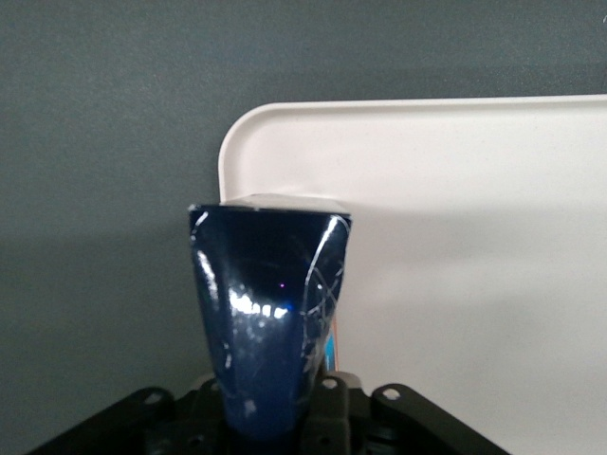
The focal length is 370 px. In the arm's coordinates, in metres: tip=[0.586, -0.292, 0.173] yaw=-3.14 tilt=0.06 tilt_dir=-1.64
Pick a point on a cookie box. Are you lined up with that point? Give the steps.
Cookie box: at (271, 321)
Where the gripper would land: (282, 329)
Error right in the image ≈ 0.003 m
Error up in the image ≈ 0.037 m
Image right, in the arm's axes = (cos(yaw), sin(yaw)) = (cos(-3.14), sin(-3.14)) = (-1.000, -0.002)
Image up, in the arm's axes = (-sin(yaw), cos(yaw)) = (0.002, -1.000)
Move = error right × image right + error up × image up = 0.003 × (-1.000, -0.002) + 0.037 × (0.002, -1.000) = (-0.003, -0.037) m
Target = tip + move = (0.586, -0.292) + (-0.003, -0.037) = (0.583, -0.329) m
Distance to move = √((-0.003)² + (-0.037)²) = 0.037 m
Lined up (within 0.02 m)? 0.037 ≥ 0.02, so no
